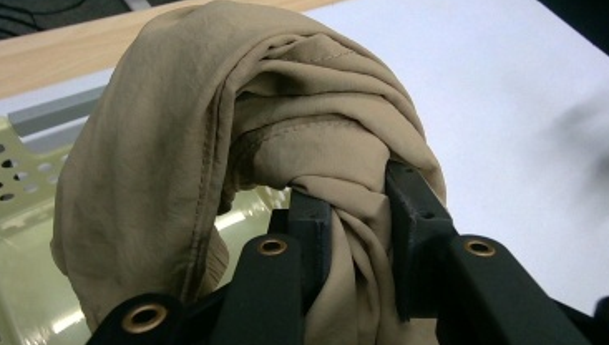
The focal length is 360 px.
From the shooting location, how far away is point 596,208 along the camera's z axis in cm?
41.3

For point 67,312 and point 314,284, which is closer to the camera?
point 314,284

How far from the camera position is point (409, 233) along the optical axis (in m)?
0.078

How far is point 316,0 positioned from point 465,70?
0.239 meters

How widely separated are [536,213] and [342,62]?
0.397 meters

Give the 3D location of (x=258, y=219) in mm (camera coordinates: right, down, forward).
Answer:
(-42, 43, 330)

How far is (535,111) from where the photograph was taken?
1.572 ft

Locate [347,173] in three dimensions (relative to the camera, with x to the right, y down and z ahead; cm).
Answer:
(1.1, 0.0, 9.0)

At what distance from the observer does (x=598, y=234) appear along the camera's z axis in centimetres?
39.4

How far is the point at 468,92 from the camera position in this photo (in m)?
0.474

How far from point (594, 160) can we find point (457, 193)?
0.759 feet

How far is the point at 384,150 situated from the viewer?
98 millimetres

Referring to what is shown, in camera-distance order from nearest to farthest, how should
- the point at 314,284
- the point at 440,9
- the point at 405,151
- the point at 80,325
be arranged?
the point at 314,284 < the point at 405,151 < the point at 80,325 < the point at 440,9

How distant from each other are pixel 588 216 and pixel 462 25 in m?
0.328

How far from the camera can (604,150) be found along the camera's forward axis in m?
0.467

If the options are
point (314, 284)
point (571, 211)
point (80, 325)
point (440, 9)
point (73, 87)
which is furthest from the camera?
point (440, 9)

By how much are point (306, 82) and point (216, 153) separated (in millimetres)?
29

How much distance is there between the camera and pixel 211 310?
2.69 inches

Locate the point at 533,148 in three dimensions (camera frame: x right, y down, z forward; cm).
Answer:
(29.3, -3.1, 44.4)

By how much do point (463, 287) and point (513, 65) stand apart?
0.570 m

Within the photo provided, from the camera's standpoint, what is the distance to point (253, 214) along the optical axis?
0.332 meters

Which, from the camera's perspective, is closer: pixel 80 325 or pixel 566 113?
pixel 80 325
